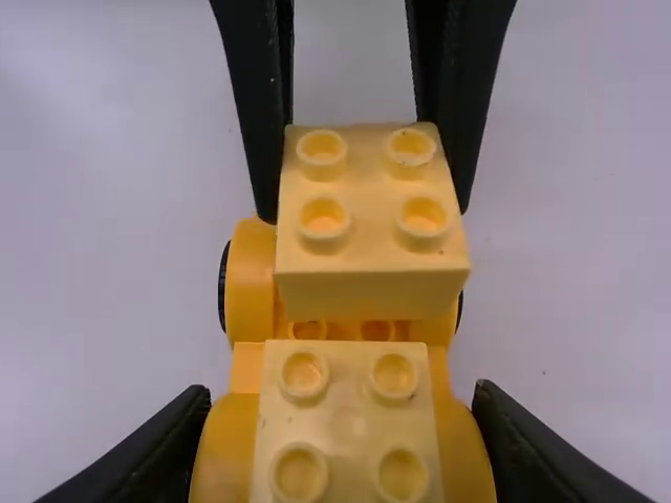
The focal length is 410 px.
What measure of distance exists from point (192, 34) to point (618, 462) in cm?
24.6

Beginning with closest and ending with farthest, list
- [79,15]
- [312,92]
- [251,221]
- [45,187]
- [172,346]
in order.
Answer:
[251,221] → [172,346] → [45,187] → [312,92] → [79,15]

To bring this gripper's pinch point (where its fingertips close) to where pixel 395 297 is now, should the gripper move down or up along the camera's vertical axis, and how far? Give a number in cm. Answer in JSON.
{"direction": "up", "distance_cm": 2.8}

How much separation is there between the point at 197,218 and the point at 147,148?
0.045 m

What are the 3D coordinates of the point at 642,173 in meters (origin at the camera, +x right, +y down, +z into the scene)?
(0.119, -0.032, 0.158)

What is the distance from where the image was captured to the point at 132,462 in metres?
0.061

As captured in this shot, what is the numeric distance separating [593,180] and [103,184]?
18.8 cm

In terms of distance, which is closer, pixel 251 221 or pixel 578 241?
pixel 251 221

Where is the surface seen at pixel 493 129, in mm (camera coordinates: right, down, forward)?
(65, -53, 171)

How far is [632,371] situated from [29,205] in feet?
0.688

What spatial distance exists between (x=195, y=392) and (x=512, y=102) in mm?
172

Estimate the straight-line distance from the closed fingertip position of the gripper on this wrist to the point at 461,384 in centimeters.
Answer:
4.1

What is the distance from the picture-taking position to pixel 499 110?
6.97 inches

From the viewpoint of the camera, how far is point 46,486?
0.341ft

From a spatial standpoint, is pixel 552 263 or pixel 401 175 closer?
pixel 401 175

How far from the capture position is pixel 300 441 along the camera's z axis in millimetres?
62

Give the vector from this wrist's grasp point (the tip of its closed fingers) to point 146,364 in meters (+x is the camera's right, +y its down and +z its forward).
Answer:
(-0.057, -0.003, 0.025)

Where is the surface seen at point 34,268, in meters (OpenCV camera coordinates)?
(-0.102, 0.004, 0.137)

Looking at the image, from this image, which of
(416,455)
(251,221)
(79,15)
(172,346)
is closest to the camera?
(416,455)

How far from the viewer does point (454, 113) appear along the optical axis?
0.076 metres

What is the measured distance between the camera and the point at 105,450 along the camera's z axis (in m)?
0.108

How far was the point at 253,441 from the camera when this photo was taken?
6.9 cm

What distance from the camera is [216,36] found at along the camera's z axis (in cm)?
20.8

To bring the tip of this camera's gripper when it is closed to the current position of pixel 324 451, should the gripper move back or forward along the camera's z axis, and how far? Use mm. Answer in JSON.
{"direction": "back", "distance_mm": 32}

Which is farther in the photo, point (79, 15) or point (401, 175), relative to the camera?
point (79, 15)

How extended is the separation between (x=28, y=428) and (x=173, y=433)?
0.069 m

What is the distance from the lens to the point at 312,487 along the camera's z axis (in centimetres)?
6.1
